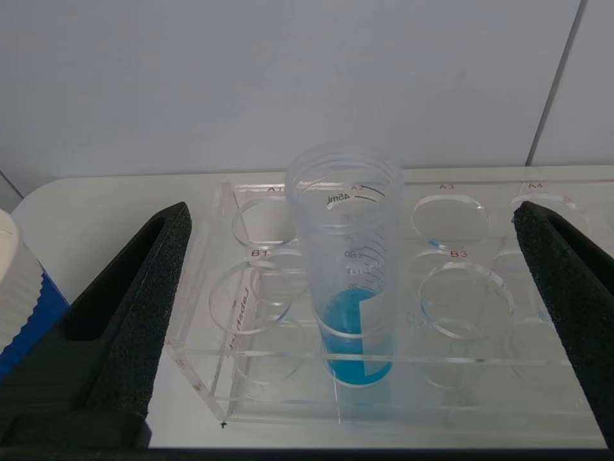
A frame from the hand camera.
1. Estimate the distance between the camera and the surface at 228,436.
a. 4.1in
b. 7.9in
c. 2.1in
b
2. From this vantage point, how far off is the surface at 356,48?
a. 5.0in
b. 16.9in
c. 9.2in
c
3. Find the distance between the surface at 272,42 and the camera.
a. 9.3in
b. 4.5in
a
4. what is the distance from camera to the surface at 238,57 minus the distance to the surface at 403,372
a. 1.6in
b. 2.9in
a
